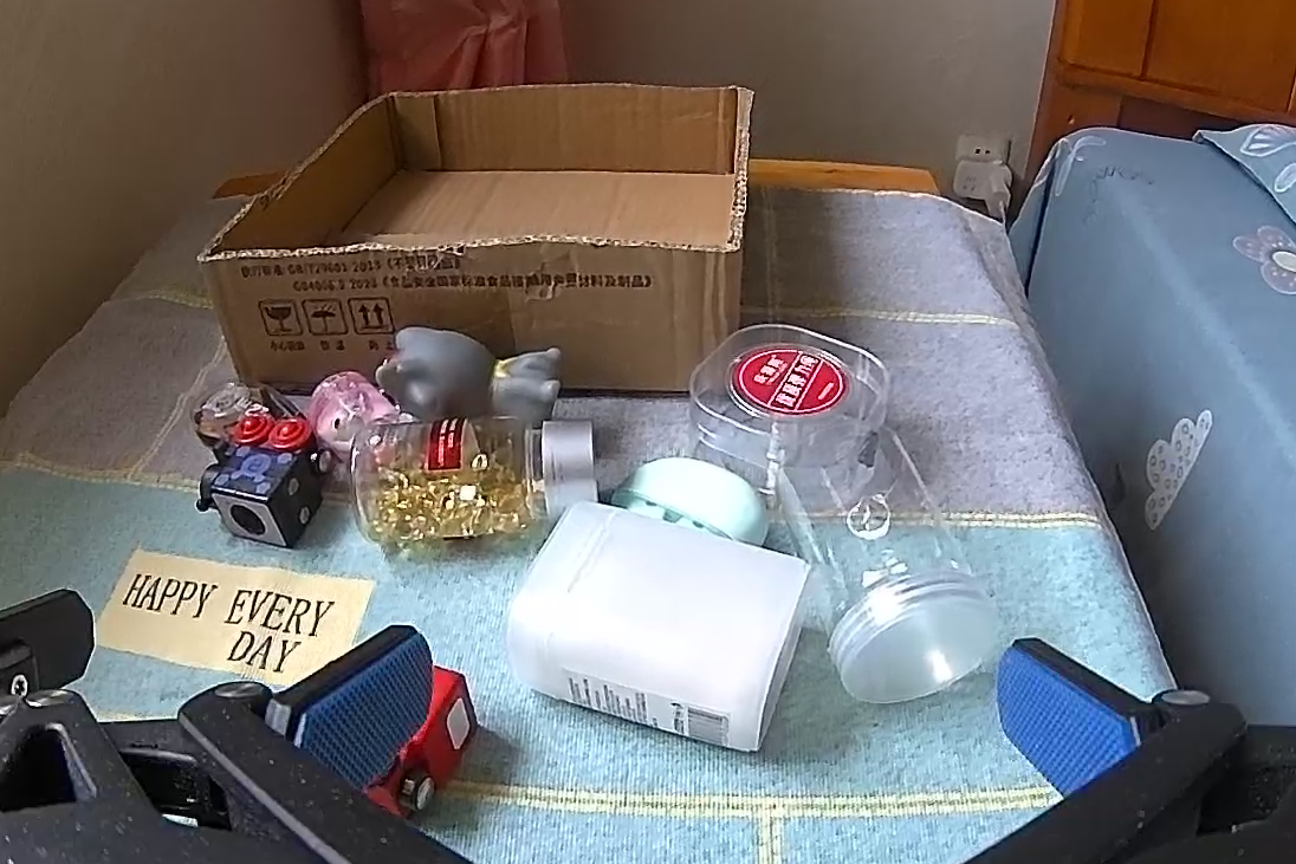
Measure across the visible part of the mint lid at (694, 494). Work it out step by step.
Physical span ≈ 5.4 cm
Edge pixels: (629, 476), (767, 514)
Span in the image = √((767 − 629)² + (514 − 476)²) = 143 px
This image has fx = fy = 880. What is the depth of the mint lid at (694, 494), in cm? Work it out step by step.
Depth = focal length × physical span / span in the image = 880 × 5.4 / 143 = 33.2 cm
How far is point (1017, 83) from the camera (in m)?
1.218
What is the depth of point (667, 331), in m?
0.375
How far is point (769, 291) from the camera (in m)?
0.483
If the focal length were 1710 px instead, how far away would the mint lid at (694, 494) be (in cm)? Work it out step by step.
Depth = focal length × physical span / span in the image = 1710 × 5.4 / 143 = 64.6 cm
